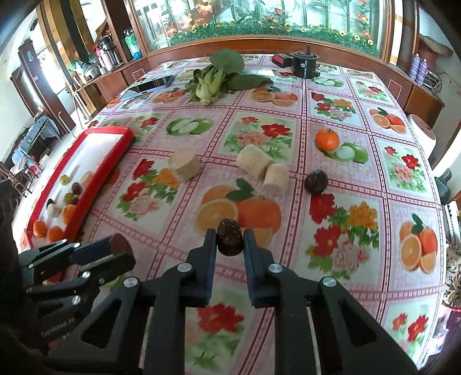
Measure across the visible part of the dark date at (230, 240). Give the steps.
Real size: about 2.6 cm
Endpoints: (230, 219), (230, 256)
Apparent size = 256 - 219 = 37 px
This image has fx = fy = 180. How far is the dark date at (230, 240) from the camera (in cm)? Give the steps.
Depth = focal length * real size / apparent size = 180 * 2.6 / 37 = 12.6 cm
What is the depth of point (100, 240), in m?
0.13
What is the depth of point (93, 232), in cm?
19.2
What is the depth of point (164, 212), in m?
0.20
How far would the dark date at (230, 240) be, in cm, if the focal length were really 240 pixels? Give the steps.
Depth = focal length * real size / apparent size = 240 * 2.6 / 37 = 16.9 cm
